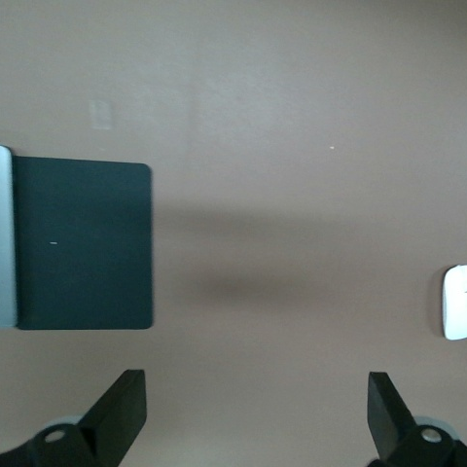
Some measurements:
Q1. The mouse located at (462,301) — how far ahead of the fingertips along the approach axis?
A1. around 35.4 cm

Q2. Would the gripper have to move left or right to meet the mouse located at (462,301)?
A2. right

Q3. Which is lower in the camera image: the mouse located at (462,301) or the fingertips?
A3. the fingertips

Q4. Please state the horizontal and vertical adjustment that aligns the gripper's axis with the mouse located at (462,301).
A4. 26.1 cm right; 5.7 cm down

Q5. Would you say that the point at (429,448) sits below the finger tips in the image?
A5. yes

